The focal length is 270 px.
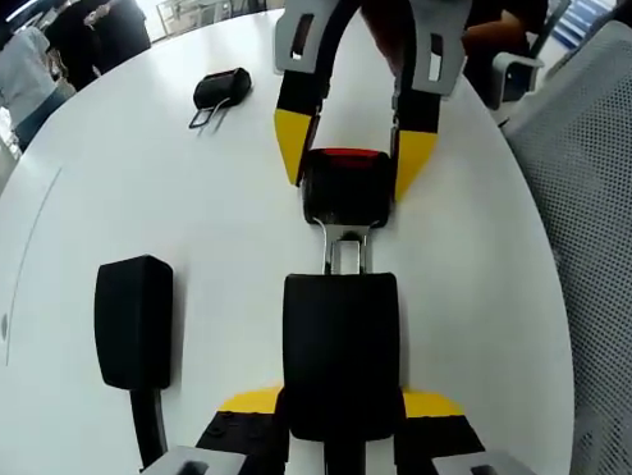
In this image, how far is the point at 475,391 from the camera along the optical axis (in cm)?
10.8

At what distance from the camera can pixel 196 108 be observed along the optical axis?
244mm

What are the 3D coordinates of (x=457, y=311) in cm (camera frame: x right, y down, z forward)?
(7.7, 4.0, 13.0)

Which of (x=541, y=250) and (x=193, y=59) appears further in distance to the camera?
(x=193, y=59)

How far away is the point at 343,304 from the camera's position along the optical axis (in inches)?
4.12

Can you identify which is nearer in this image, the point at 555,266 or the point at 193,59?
the point at 555,266

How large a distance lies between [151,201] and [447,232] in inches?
8.54

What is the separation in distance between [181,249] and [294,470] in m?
0.149

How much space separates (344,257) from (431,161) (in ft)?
0.327

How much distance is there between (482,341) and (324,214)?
113 mm

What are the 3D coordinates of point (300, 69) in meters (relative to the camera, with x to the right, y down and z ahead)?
(-0.010, -0.089, 0.124)

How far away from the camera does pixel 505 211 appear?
0.156 m

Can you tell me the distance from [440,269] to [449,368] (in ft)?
0.183

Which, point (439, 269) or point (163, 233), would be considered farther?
point (163, 233)

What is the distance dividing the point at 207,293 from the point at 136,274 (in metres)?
0.045

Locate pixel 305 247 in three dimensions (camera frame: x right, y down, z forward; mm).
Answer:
(-6, 6, 156)

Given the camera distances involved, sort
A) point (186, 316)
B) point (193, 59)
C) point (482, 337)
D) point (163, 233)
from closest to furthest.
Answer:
point (482, 337) → point (186, 316) → point (163, 233) → point (193, 59)

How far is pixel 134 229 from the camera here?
0.585 ft

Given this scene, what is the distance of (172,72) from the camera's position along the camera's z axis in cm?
31.7

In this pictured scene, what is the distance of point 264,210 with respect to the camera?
171 millimetres

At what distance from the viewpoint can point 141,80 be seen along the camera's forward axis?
335mm

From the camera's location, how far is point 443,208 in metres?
0.161

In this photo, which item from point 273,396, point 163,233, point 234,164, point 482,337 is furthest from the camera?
point 234,164
